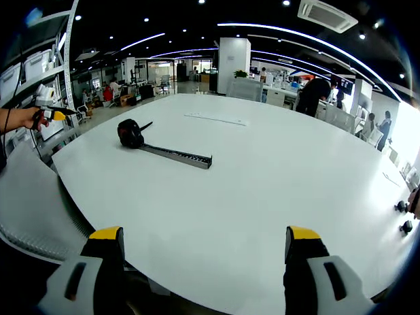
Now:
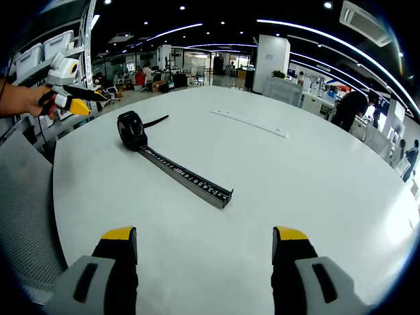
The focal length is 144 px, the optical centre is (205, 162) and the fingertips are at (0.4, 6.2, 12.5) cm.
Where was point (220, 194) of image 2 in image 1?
[204, 160]
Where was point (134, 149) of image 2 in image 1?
[134, 147]
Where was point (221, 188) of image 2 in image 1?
[204, 157]
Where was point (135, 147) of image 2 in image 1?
[135, 146]
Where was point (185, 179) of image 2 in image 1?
[179, 157]
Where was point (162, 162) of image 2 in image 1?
[161, 151]
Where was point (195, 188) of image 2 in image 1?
[187, 160]
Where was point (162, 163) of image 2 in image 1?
[161, 152]
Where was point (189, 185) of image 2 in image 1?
[183, 160]
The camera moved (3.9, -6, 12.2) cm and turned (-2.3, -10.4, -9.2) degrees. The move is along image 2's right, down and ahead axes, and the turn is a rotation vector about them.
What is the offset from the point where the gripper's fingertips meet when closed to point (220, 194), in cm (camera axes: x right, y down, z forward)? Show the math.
Same point in image 1: (204, 160)
Lens distortion: small
Corrected for the turn = (204, 160) rotated by (2.3, 10.4, 9.2) degrees = (231, 156)
Disparity in y = 156 - 194 = -38 px
Pixels from centre = 156 - 162 = -6 px
Depth = (focal length × move down - pixels from centre × move ahead) / disparity = (144 × (-6) - (-6) × 12.2) / (-38) = (-864 - (-73.2)) / (-38) = -790.8 / (-38) = 20.8 cm
Right of the camera ≈ 2.3 cm
Down from the camera ≈ 4.8 cm
From the fingertips = (right, down, depth) - fingertips = (2.3, 4.8, 20.8) - (0.4, 6.2, 12.5) = (1.9, -1.4, 8.3) cm
Between the fingers? no
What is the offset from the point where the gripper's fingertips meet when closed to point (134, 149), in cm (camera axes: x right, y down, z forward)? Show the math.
Same point in image 1: (134, 147)
Lens distortion: small
Corrected for the turn = (134, 147) rotated by (2.3, 10.4, 9.2) degrees = (167, 134)
Disparity in x = 167 - 134 = 33 px
Pixels from centre = 167 - 205 = -38 px
Depth = (focal length × move right - pixels from centre × move ahead) / disparity = (144 × 3.9 - (-38) × 12.2) / 33 = (561.6 - (-463.6)) / 33 = 1025.2 / 33 = 31.1 cm
Right of the camera ≈ -16.7 cm
Down from the camera ≈ -3.0 cm
From the fingertips = (right, down, depth) - fingertips = (-16.7, -3.0, 31.1) - (0.4, 6.2, 12.5) = (-17.1, -9.2, 18.6) cm
Between the fingers? no
